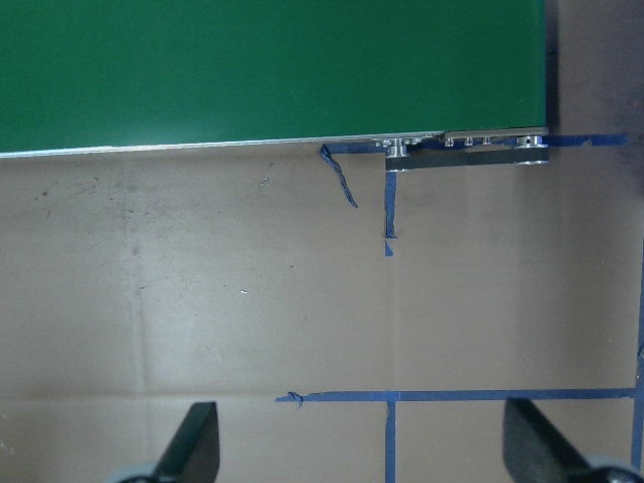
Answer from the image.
The depth of the point at (300, 341) minus the depth of the point at (241, 99) comes out to 93 mm.
The distance separating the point at (253, 136) and the point at (241, 99) is roughly 30 mm.
Along the camera's viewing axis, the point at (452, 23) is 352 mm out.
In this photo, of the point at (414, 333) and the point at (253, 136), the one closer to the camera is the point at (253, 136).
